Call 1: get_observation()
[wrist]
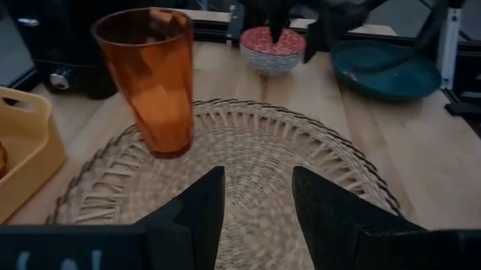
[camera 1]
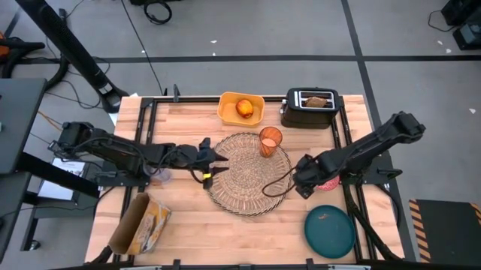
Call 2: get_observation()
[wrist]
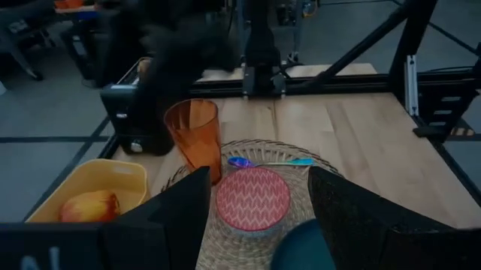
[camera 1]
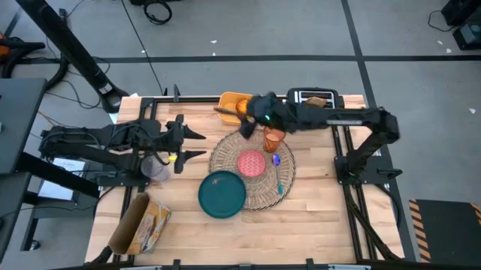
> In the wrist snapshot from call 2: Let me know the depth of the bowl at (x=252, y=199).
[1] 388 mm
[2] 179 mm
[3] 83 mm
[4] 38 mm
1
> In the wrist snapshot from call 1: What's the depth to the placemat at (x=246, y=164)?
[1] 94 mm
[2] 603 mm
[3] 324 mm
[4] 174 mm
3
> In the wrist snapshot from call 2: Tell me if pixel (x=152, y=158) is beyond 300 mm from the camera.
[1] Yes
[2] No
1
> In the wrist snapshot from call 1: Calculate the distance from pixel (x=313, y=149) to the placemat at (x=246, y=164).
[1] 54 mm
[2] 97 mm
2
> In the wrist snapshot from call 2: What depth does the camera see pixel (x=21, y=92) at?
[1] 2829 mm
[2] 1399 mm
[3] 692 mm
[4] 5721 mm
1
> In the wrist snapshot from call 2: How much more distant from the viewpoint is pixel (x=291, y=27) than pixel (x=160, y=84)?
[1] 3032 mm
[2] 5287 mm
1
